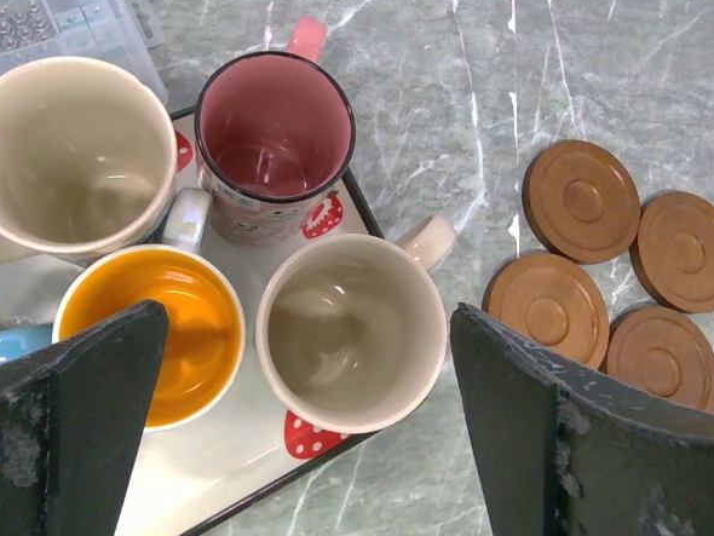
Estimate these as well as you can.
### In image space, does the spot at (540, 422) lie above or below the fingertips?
below

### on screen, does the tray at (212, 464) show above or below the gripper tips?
below

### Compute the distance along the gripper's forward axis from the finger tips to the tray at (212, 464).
27mm

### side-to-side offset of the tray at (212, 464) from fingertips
left by 70mm

